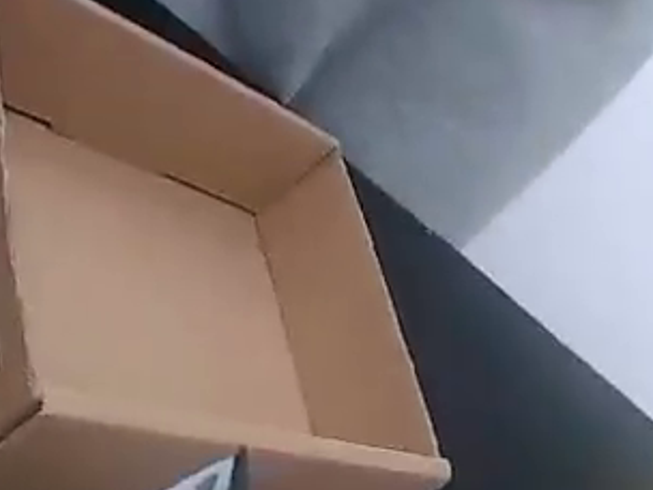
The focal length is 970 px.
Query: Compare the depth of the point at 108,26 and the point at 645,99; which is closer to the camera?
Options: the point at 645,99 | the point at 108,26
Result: the point at 108,26
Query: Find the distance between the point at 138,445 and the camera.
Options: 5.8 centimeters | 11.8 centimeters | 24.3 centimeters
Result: 24.3 centimeters
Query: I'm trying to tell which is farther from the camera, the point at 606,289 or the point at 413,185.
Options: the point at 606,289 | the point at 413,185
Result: the point at 606,289
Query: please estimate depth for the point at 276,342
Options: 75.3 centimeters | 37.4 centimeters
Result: 37.4 centimeters
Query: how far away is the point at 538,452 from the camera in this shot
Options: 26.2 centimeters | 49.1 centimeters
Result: 49.1 centimeters
